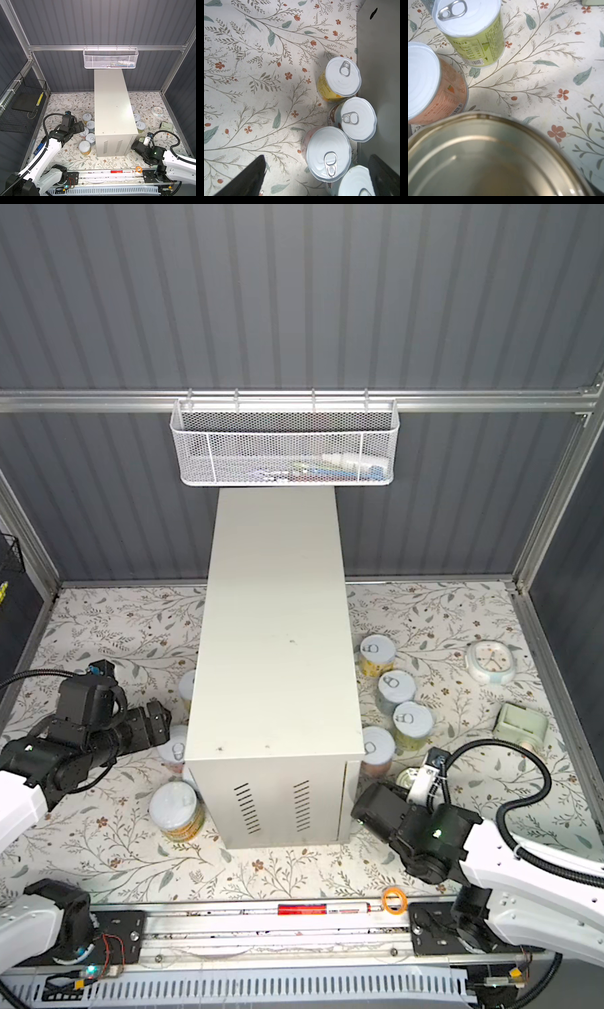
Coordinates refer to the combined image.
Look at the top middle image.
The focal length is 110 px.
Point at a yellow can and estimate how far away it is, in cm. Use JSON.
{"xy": [342, 76], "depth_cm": 20.9}
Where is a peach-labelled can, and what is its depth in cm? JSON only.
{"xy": [328, 152], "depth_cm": 17.1}
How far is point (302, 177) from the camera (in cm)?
20.7
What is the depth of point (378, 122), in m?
0.204
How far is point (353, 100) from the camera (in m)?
0.202
